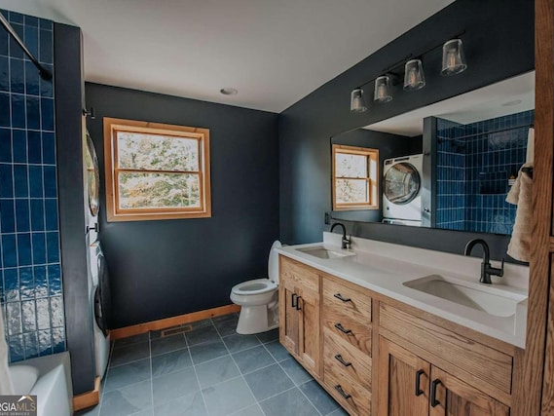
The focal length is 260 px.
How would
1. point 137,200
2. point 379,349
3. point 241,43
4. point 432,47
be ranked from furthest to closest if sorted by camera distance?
point 137,200 > point 241,43 > point 432,47 > point 379,349

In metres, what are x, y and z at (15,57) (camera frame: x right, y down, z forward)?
(-1.55, -0.89, 1.58)

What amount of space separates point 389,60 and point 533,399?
1.88 metres

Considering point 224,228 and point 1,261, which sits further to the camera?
point 224,228

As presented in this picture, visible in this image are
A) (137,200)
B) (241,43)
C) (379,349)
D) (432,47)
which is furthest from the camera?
(137,200)

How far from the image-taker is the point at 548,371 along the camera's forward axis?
2.09ft

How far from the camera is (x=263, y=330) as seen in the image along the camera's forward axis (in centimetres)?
256

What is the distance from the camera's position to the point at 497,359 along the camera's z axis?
816 millimetres

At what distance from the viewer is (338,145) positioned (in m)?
2.29

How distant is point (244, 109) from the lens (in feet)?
9.95

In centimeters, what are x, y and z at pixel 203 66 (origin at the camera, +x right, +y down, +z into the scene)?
(-59, -115, 212)

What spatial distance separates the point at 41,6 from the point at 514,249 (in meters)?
2.65

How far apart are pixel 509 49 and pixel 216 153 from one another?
2473 mm

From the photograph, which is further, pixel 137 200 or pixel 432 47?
pixel 137 200

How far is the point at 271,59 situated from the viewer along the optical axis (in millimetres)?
2032

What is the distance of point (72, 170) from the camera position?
170 centimetres

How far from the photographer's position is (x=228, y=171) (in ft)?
9.73

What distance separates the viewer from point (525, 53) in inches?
43.4

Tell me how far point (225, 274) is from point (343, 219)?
1.53 meters

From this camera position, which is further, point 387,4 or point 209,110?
point 209,110

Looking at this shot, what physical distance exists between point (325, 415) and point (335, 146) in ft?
6.51

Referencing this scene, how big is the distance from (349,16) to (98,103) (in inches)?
88.6

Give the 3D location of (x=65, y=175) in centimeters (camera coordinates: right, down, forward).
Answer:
(-134, -20, 169)
